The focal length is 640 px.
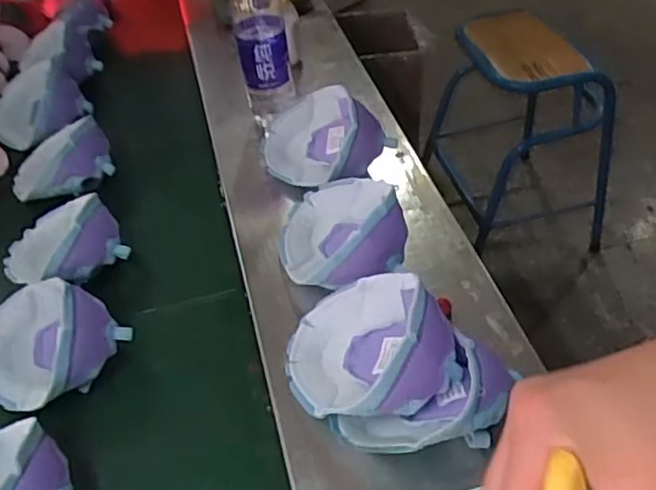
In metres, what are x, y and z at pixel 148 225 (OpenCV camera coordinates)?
(-0.210, -0.023, 0.745)

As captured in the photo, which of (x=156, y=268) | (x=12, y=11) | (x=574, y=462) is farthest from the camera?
(x=12, y=11)

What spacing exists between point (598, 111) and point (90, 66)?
3.310ft

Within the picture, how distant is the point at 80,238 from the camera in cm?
66.5

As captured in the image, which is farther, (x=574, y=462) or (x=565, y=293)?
(x=565, y=293)

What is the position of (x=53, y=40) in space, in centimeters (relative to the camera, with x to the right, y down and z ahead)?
(-40.7, -30.3, 94.1)

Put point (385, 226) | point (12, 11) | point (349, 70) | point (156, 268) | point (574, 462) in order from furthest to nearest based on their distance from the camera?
point (12, 11) → point (349, 70) → point (156, 268) → point (385, 226) → point (574, 462)

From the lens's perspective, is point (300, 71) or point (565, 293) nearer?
point (300, 71)

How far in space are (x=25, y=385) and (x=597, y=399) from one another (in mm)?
547

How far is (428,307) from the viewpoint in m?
0.526

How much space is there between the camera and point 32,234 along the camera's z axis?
28.76 inches

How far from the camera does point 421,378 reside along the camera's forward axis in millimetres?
498

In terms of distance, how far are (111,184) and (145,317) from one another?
0.194 meters

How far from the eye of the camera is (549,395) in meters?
0.243

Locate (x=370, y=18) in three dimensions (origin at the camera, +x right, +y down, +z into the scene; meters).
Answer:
(0.114, -0.614, 1.728)

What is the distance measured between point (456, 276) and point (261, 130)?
33.1cm

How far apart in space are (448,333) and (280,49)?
41.0 cm

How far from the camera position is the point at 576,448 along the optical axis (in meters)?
0.231

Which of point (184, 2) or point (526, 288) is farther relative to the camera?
point (526, 288)

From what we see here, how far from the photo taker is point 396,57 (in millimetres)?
1476

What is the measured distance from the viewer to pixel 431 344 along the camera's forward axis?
50.8 cm

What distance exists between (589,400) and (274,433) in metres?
0.379

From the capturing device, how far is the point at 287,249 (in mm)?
698
